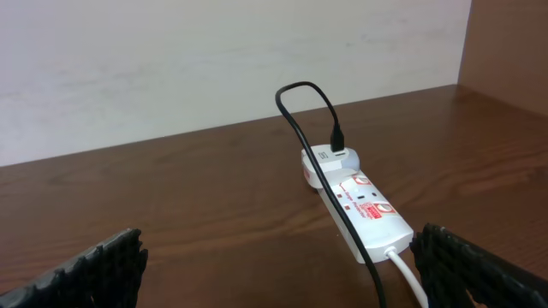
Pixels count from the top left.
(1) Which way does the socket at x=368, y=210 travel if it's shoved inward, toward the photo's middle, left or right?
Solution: left
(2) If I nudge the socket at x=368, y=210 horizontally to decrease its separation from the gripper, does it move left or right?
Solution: left
